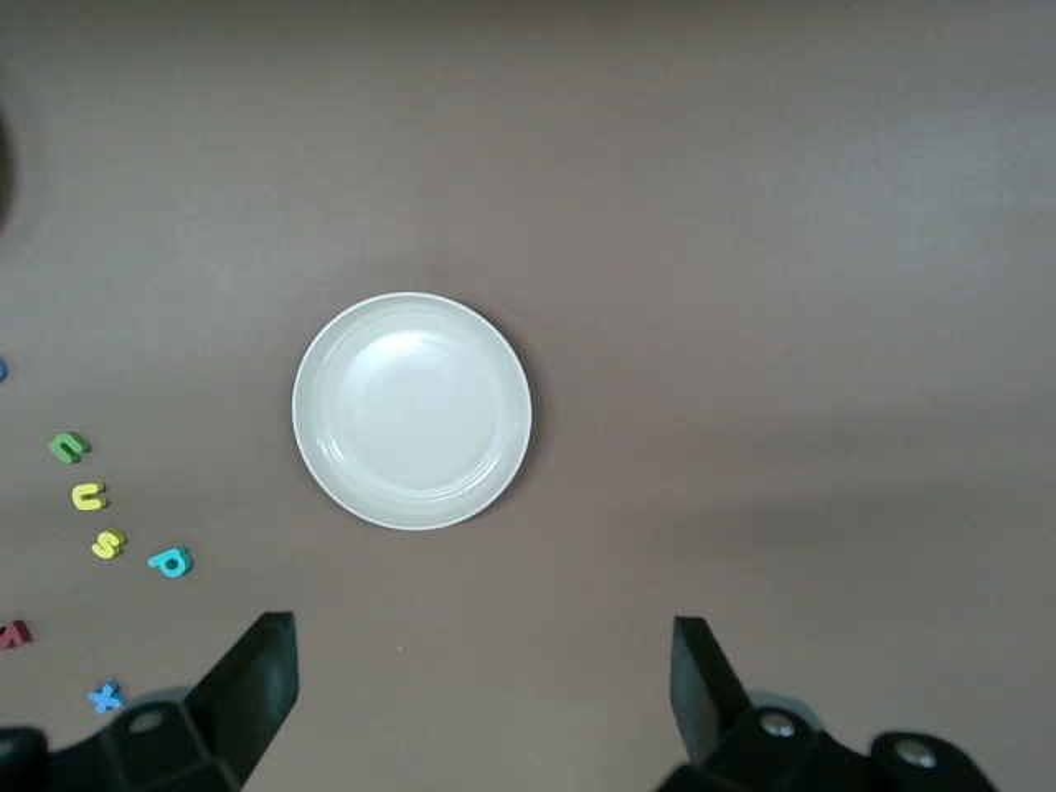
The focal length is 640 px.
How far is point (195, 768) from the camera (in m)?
0.093
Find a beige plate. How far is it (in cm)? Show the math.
Position in the image: (413, 413)
Endpoints: (291, 411), (532, 411)
Size in pixels = 532 - 291 = 241 px
Physical size ~ 20.0 cm
Depth = focal length * physical size / size in pixels = 640 * 20.0 / 241 = 53.1 cm
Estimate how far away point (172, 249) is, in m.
0.540
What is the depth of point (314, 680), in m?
0.586
